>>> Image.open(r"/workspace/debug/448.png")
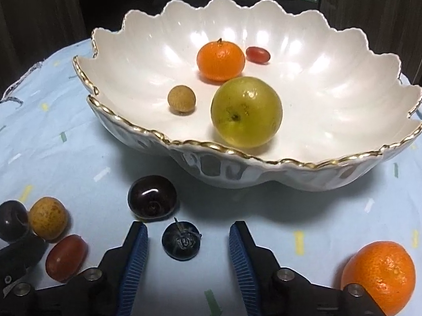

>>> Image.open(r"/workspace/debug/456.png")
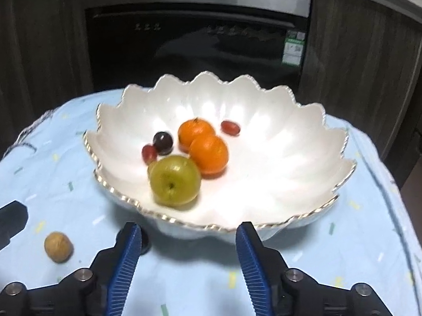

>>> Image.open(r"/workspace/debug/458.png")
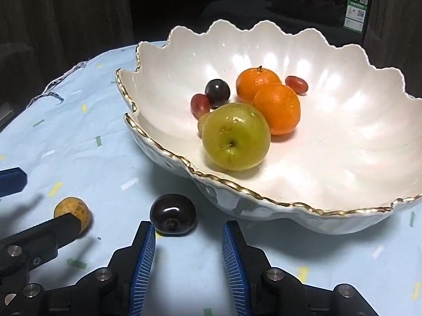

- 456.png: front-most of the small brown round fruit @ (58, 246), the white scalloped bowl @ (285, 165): The small brown round fruit.
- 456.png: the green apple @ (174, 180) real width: 5 cm.
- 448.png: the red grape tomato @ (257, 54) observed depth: 25 cm.
